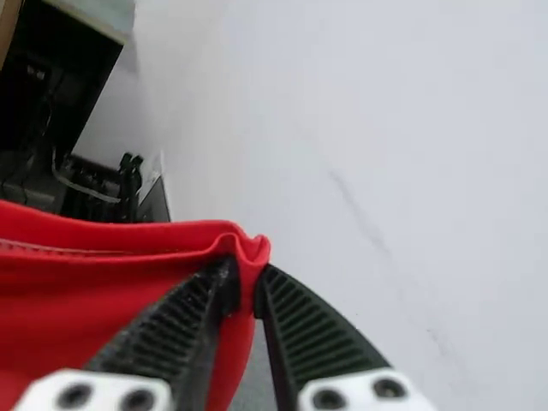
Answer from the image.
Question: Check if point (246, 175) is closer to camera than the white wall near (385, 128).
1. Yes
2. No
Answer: 2. No

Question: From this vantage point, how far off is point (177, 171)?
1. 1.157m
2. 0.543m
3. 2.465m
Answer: 1. 1.157m

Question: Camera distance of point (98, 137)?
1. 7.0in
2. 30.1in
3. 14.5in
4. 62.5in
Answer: 4. 62.5in

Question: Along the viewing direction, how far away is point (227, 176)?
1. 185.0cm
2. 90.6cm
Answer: 2. 90.6cm

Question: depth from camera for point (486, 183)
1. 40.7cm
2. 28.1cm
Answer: 1. 40.7cm

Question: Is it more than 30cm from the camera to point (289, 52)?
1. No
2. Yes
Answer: 2. Yes

